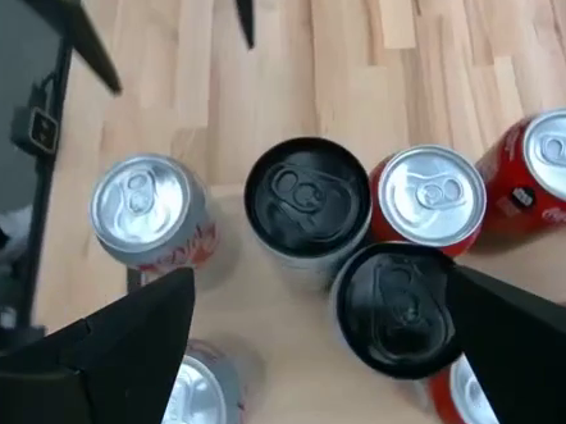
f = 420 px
1. If the image were wrongly displayed as its mirror image, which way would one look from the red can at [555, 168] to find the black-topped can at [307, 201], right or left?
[A] right
[B] left
A
2. If the red can at [555, 168] rolls and bumps the black-topped can at [307, 201], does the black-topped can at [307, 201] get pushed left or right as the camera sees it?
[A] left
[B] right
A
